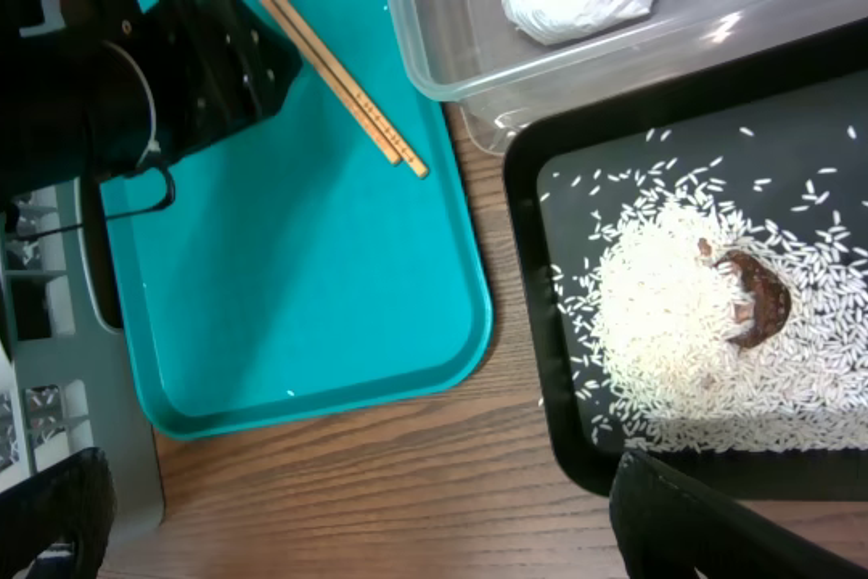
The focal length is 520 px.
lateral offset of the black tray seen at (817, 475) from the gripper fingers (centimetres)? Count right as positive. 20.5
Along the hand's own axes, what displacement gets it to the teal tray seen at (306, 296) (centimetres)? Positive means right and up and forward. [-4.0, -8.9, 26.2]
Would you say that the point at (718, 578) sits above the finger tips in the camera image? no
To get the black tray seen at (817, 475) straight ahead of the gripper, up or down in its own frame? down
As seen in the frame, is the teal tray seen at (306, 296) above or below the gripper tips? above
